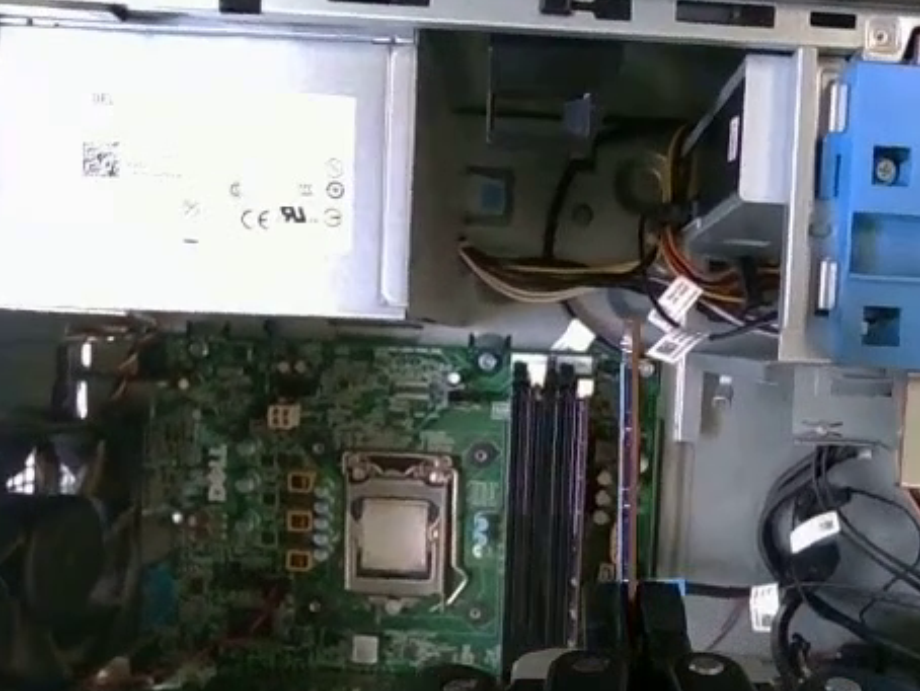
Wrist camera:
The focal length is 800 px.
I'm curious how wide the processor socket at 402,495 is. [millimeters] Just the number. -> 49
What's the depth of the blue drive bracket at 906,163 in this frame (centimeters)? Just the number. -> 21.7
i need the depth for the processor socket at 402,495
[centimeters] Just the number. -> 36.8
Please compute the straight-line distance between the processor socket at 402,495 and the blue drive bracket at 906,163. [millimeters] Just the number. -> 251
